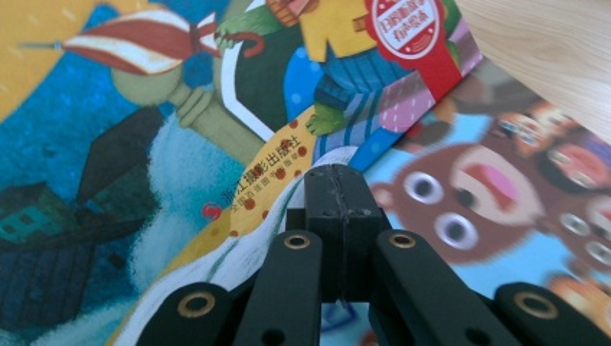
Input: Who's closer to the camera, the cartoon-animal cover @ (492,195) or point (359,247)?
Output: point (359,247)
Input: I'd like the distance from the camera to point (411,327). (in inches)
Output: 2.1
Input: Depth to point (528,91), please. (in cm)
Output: 12.7
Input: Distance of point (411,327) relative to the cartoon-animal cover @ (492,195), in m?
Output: 0.074
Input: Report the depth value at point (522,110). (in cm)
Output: 12.3
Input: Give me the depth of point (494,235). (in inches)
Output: 3.9
